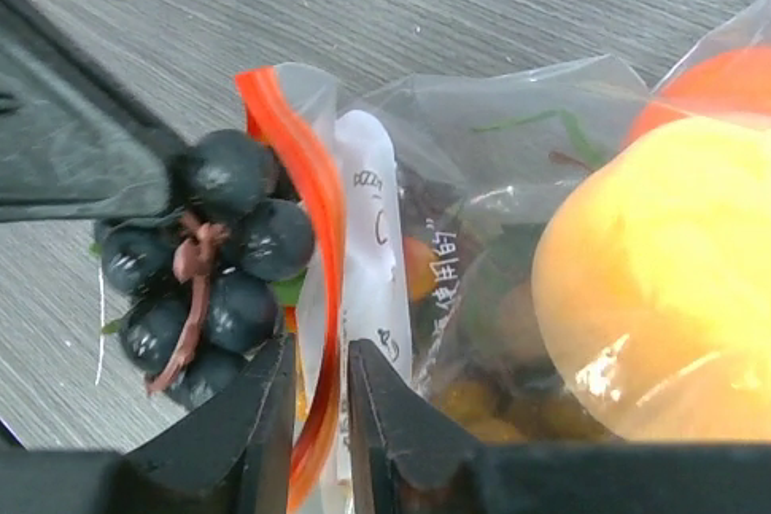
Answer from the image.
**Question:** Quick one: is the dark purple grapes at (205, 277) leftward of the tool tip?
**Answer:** Yes.

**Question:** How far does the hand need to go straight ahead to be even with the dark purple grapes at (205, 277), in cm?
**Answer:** 0.6cm.

